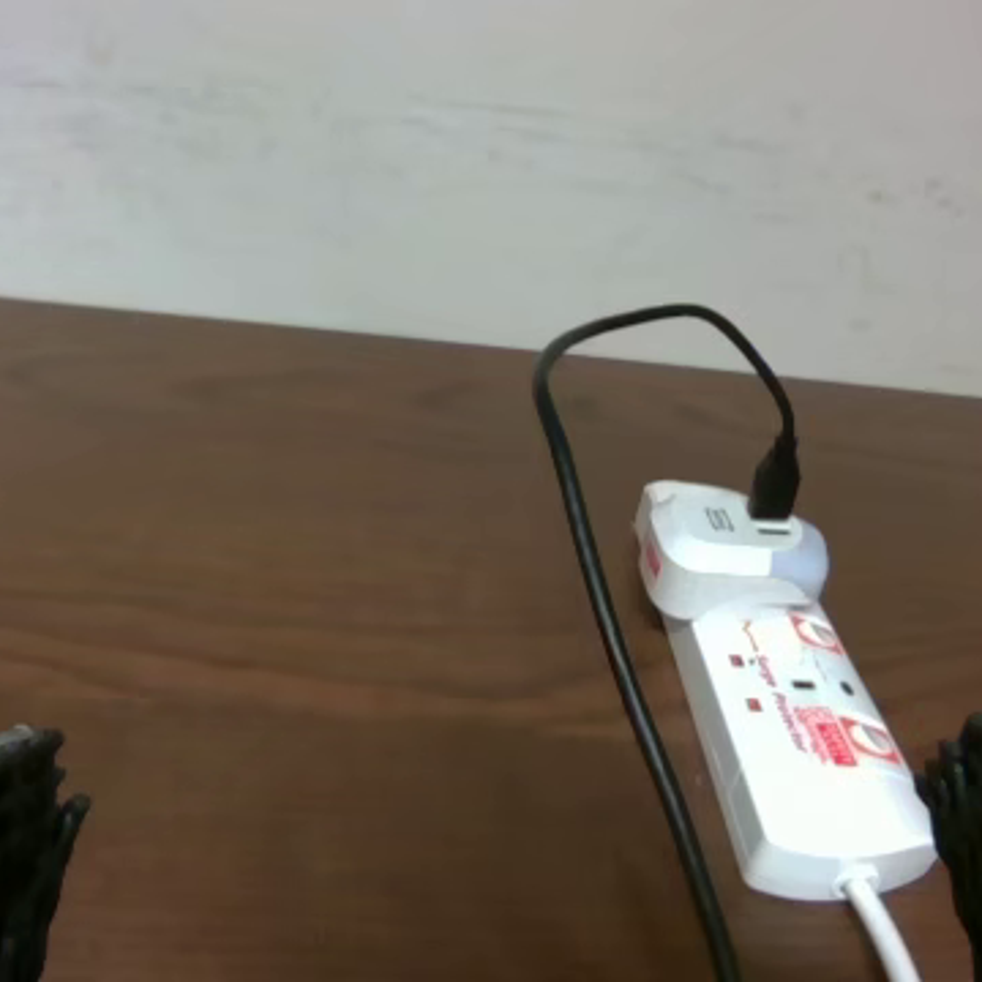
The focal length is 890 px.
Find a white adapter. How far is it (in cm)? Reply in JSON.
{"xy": [811, 778], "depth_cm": 27.5}
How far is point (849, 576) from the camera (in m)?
0.416
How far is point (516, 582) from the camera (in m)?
0.386
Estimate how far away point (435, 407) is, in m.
0.520
